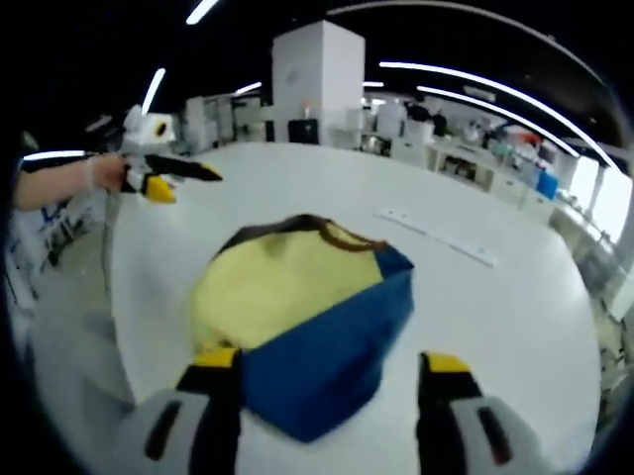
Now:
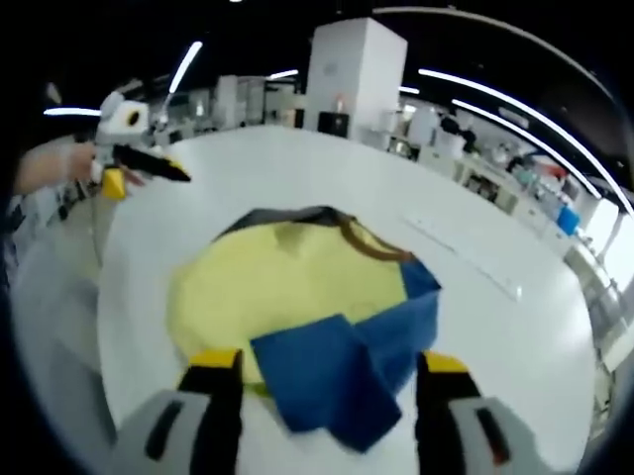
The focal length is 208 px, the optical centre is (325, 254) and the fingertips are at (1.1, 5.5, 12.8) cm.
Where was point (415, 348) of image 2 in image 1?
[394, 323]
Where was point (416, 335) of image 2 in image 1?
[393, 309]
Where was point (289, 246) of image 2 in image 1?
[277, 255]
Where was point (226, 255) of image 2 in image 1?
[225, 272]
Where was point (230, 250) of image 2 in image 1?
[227, 267]
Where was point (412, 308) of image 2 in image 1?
[387, 287]
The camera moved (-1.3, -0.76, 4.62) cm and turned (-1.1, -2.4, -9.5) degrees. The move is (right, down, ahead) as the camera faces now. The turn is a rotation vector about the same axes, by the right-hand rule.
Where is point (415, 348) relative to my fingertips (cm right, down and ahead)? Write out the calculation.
Same point in image 1: (394, 323)
Lens distortion: too large to triangulate
Depth ≈ 18.1 cm
Right of the camera ≈ 9.1 cm
Down from the camera ≈ 9.5 cm
Offset = (right, down, depth) - fingertips = (9.1, 9.5, 18.1) - (1.1, 5.5, 12.8) = (8.0, 4.0, 5.3) cm
Between the fingers? no
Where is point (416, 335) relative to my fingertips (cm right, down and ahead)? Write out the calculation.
Same point in image 1: (393, 309)
Lens distortion: too large to triangulate
Depth ≈ 19.2 cm
Right of the camera ≈ 9.5 cm
Down from the camera ≈ 8.6 cm
Offset = (right, down, depth) - fingertips = (9.5, 8.6, 19.2) - (1.1, 5.5, 12.8) = (8.4, 3.1, 6.4) cm
Between the fingers? no
